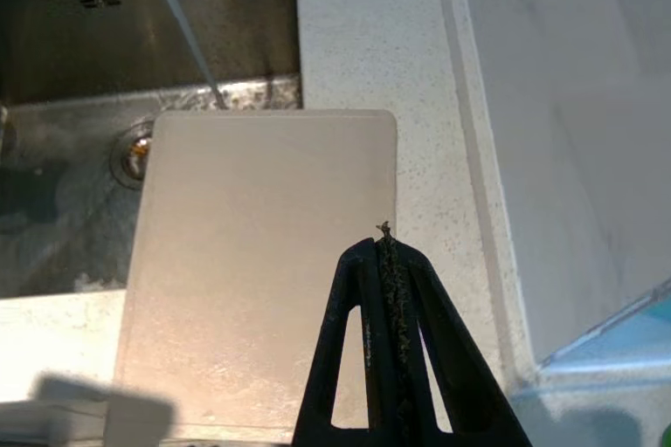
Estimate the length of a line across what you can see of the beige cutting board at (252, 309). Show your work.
Real span ≈ 32.0 cm
Opposite edges: (236, 426), (280, 111)
Apparent span = √((280 − 236)² + (426 − 111)²) = 318 px
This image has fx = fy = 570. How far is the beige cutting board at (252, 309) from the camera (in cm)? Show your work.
Distance from the camera = focal length × real span ÷ apparent span = 570 × 32.0 ÷ 318 = 57.4 cm
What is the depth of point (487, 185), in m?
0.501
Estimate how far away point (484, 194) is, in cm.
50.5
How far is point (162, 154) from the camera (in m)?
0.591
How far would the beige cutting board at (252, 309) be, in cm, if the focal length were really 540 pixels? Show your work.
Distance from the camera = focal length × real span ÷ apparent span = 540 × 32.0 ÷ 318 = 54.3 cm
